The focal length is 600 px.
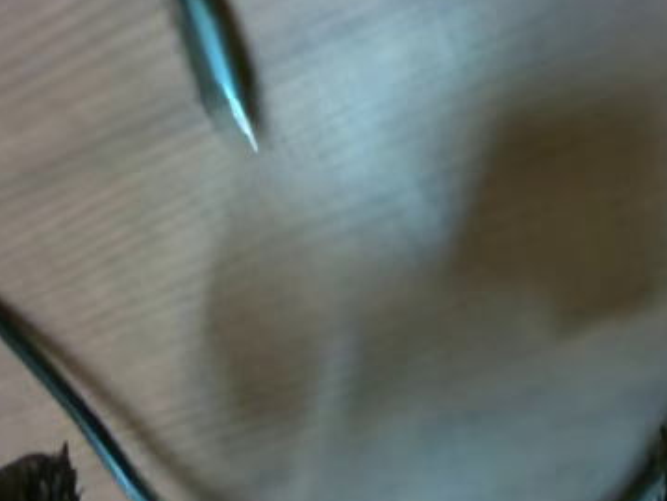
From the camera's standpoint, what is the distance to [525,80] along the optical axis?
4.60 inches

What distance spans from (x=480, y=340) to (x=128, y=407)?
0.089m

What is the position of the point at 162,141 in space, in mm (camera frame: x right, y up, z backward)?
(-38, 24, -137)

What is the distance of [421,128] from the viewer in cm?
12.3

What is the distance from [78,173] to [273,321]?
0.186 feet

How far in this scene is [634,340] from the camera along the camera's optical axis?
0.120 metres

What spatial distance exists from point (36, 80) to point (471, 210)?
0.336ft

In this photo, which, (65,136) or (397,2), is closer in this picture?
(397,2)

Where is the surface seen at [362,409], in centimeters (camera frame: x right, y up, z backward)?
(0.7, -3.7, -13.8)

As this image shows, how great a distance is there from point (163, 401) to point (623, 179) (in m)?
0.117

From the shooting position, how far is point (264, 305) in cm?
13.9

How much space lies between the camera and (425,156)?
0.407ft

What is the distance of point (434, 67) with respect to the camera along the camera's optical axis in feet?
0.395

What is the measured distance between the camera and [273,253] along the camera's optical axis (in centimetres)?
13.6

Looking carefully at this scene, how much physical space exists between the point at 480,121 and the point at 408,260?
32 mm

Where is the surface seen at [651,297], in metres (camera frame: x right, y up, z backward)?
(0.065, -0.010, -0.118)

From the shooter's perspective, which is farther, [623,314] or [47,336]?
[47,336]

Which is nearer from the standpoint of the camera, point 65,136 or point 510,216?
point 510,216

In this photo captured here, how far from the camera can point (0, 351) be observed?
6.23 inches

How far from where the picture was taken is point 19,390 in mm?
159
